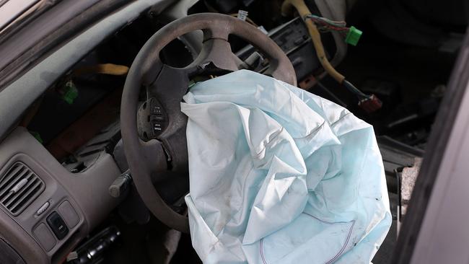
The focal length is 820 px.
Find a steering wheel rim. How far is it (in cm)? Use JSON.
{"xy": [172, 95], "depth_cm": 140.6}
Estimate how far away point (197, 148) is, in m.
1.346
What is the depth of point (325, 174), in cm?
136.5
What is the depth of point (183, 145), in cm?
139.5
